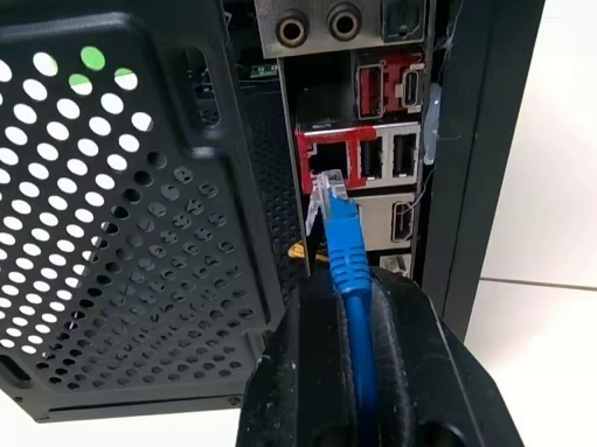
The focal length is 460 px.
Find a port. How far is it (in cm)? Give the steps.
Pixel: (372, 154)
Opposite edges: (371, 140), (371, 179)
Apparent span = 179 - 140 = 39 px
True span ≈ 1.0 cm
Depth = focal length × true span / apparent span = 460 × 1.0 / 39 = 11.8 cm
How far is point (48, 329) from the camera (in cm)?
15.9
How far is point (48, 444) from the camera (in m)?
0.203
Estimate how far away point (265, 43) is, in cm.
9.7
